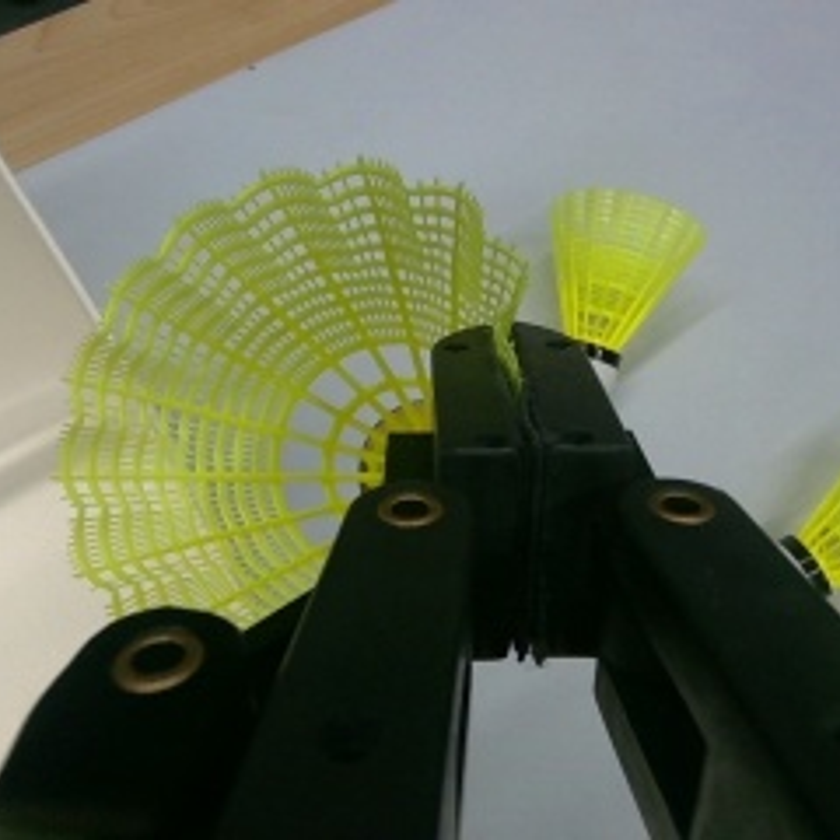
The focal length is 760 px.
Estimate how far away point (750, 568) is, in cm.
7.0
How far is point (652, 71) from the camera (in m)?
0.393
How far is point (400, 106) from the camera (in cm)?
37.0
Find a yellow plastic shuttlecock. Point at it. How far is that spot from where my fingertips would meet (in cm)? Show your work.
Where the fingertips would meet: at (516, 433), depth ≈ 11.2 cm
Yellow plastic shuttlecock: at (624, 236), depth ≈ 29.3 cm
Forward = object depth - fingertip depth = 29.3 - 11.2 = 18.1 cm
Right of the fingertips ≈ 5.8 cm
Down from the fingertips ≈ -7.3 cm
Straight-line distance = √(forward² + right² + down²) = √(18.1² + 5.8² + (-7.3)²) = 20.4 cm
